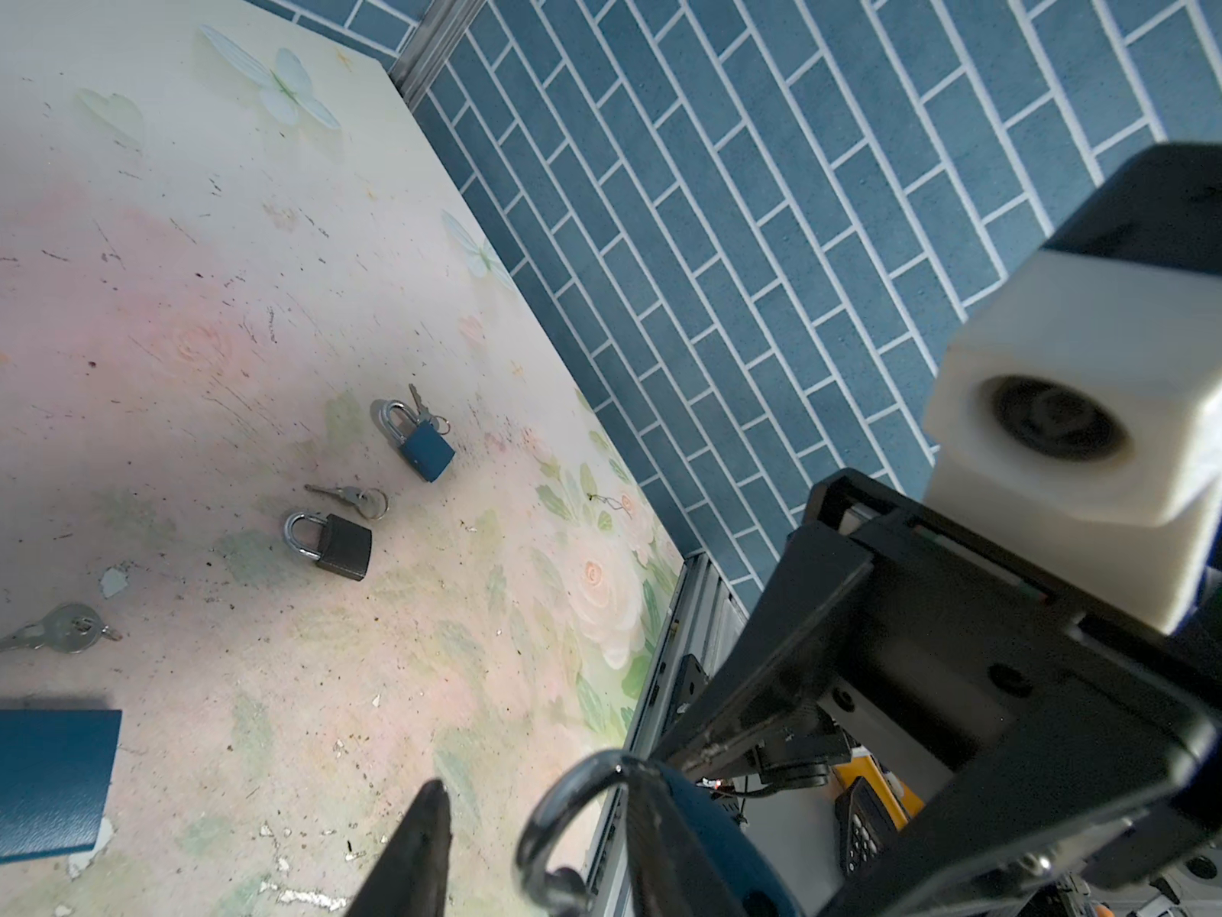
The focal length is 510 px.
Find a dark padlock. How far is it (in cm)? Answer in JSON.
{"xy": [426, 447], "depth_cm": 39.5}
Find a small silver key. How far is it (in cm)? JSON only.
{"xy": [69, 628], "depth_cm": 20.7}
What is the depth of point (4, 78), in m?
0.28
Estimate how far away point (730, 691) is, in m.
0.12
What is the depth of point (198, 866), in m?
0.21
